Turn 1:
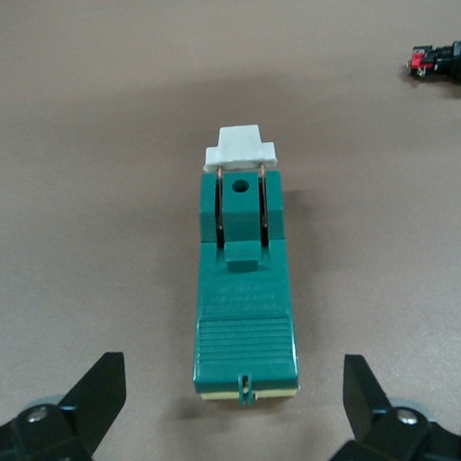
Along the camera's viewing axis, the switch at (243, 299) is 17 cm out.
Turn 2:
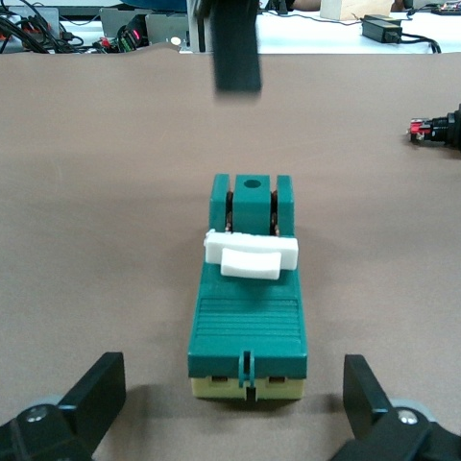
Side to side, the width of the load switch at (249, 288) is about 4 cm.
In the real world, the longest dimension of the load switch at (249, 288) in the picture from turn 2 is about 11 cm.
